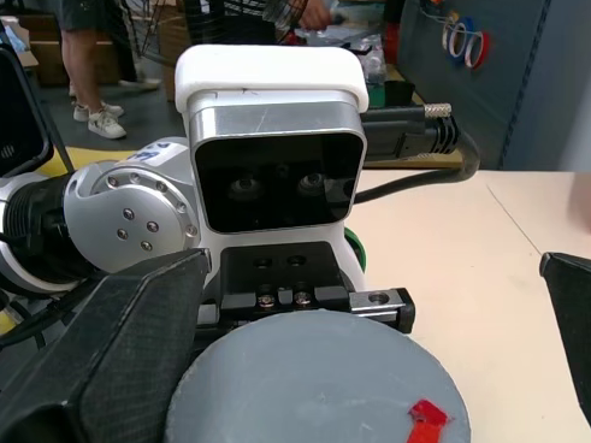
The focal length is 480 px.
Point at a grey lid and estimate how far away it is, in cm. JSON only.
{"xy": [313, 430], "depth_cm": 7.0}
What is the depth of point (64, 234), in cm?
24.1
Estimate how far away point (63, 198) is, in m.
0.24
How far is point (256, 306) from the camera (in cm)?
13.2
